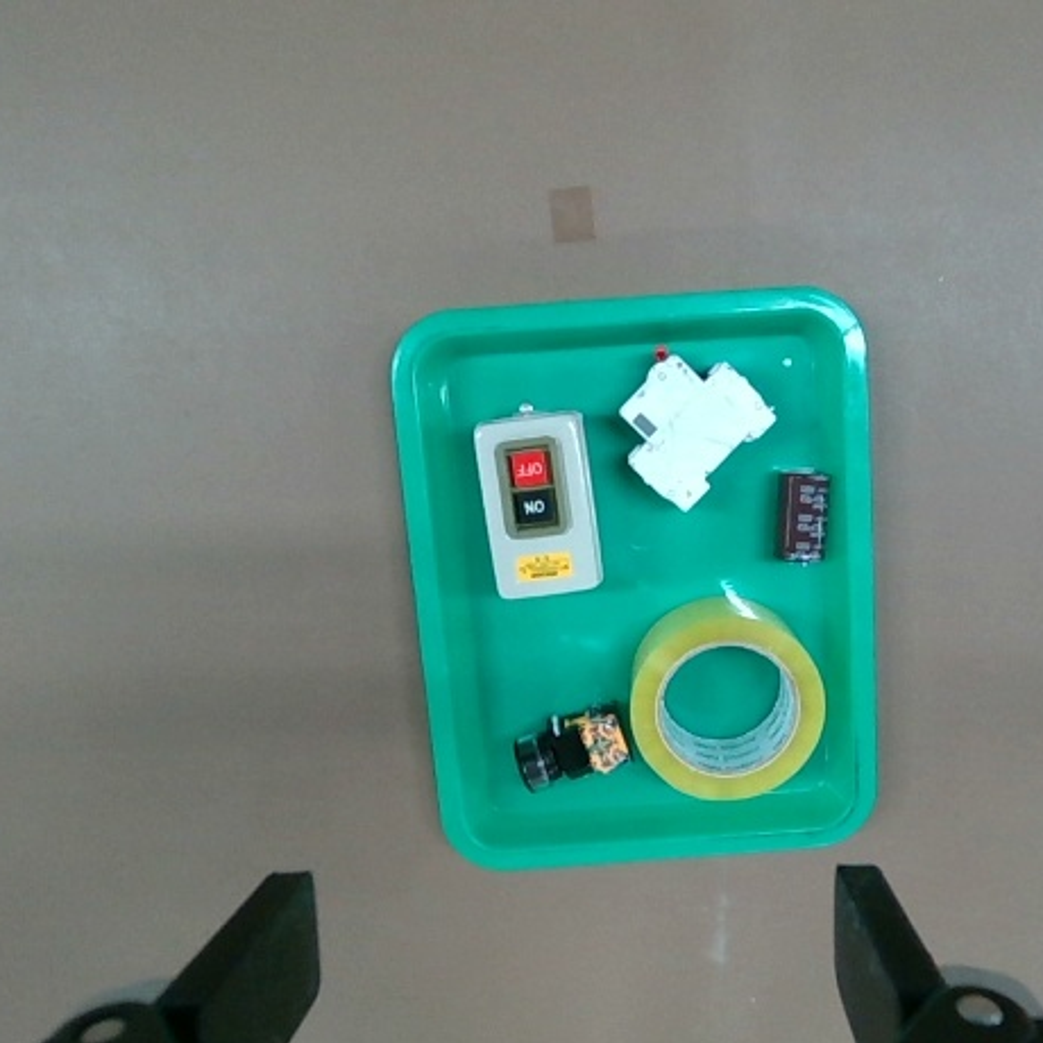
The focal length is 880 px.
Measure the tape @ (x=715, y=769) to the green tray @ (x=504, y=663), straight line. Roughly is fine. Tell me briefly. -> Roughly 14 centimetres.
Set the gripper width for the green tray: how wide is it? Roughly is fine. Tell me briefly. -> Probably around 26 centimetres.
camera to the tape @ (x=715, y=769) distance pls
Roughly is fine. Tell me briefly. -> Close to 51 centimetres.
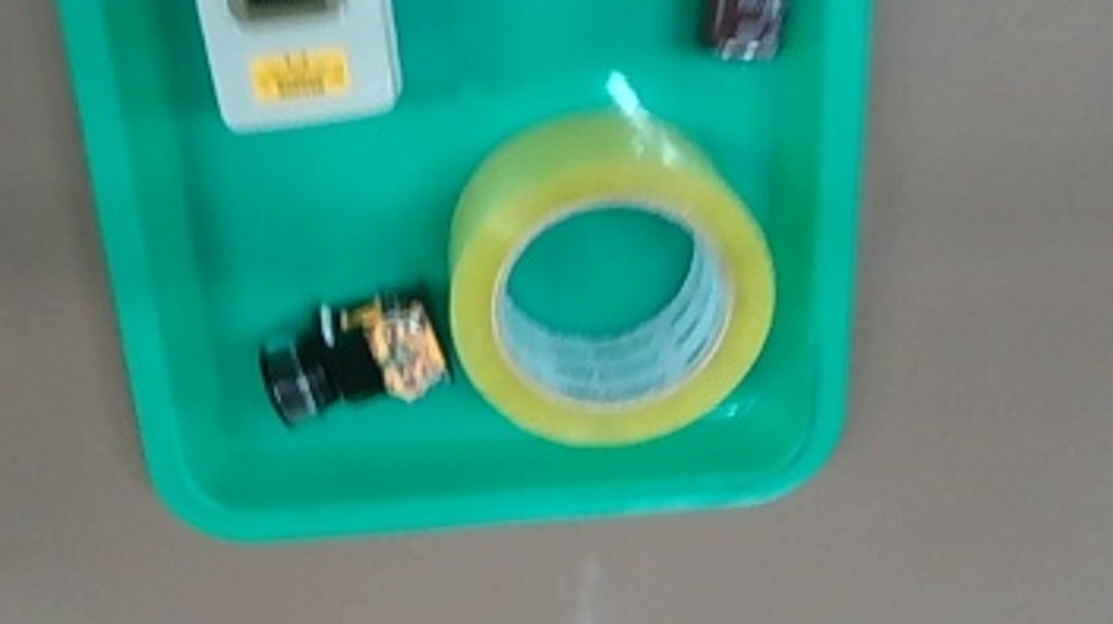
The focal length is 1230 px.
Set the gripper width for the tape: how wide is it? Roughly is fine. Tell me briefly. -> Probably around 11 centimetres.
camera to the tape distance pls
Roughly is fine. Tell me briefly. -> Close to 44 centimetres.
